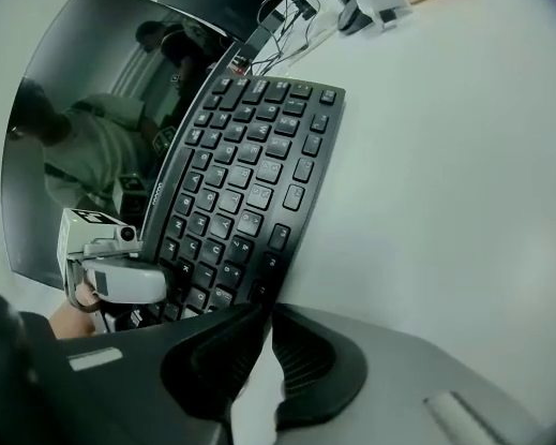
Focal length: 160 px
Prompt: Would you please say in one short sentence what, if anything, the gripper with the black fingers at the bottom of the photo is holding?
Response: The gripper does not appear to be holding anything.

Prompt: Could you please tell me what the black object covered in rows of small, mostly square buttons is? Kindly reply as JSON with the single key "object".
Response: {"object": "keyboard"}

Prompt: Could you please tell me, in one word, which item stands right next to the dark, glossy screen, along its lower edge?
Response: Keyboard

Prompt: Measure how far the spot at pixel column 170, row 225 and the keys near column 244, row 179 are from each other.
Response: 7.7 centimeters

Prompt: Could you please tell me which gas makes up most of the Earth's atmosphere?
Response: Nitrogen

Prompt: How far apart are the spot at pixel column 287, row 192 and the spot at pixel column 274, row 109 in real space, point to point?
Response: 7.6 centimeters

